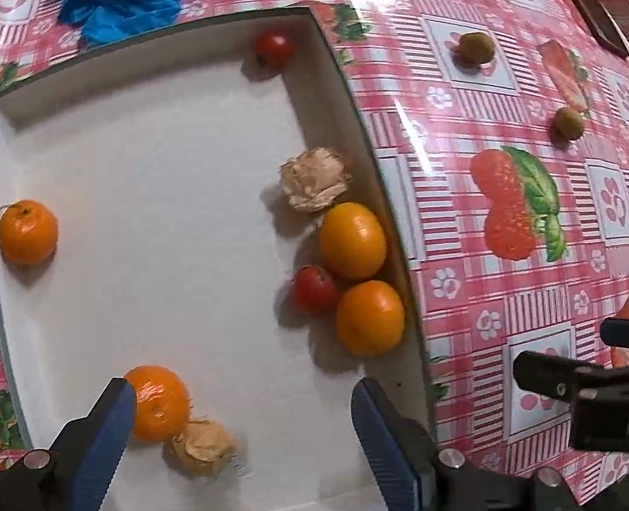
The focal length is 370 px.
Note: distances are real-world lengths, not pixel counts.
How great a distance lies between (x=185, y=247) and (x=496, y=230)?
192mm

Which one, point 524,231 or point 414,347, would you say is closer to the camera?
point 414,347

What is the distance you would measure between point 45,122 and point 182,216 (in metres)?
0.122

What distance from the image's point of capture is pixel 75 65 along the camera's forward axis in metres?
0.172

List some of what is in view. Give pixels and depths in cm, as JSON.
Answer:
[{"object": "pink checked oilcloth", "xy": [463, 178], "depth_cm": 22.5}, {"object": "small tomato", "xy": [313, 288], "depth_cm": 17.8}, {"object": "blue plastic bag", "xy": [116, 0], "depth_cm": 19.8}, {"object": "papery husked fruit", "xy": [202, 448], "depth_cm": 15.3}]

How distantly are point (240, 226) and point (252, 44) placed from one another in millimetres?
121

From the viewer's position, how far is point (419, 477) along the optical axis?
0.222 feet

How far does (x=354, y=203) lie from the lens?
18.4cm

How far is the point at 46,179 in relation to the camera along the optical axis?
0.597 ft

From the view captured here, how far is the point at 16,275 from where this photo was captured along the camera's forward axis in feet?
0.537

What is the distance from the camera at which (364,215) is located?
0.588 feet

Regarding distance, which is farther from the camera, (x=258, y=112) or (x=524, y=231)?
(x=524, y=231)

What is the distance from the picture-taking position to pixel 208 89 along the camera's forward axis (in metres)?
0.205

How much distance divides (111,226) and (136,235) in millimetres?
17

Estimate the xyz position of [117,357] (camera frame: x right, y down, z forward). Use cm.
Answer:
(-10.5, 5.5, 17.5)

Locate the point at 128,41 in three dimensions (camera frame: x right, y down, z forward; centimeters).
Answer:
(-10.1, -13.0, 17.3)

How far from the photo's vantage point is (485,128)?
23.5 cm

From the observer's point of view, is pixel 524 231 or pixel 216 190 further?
pixel 524 231
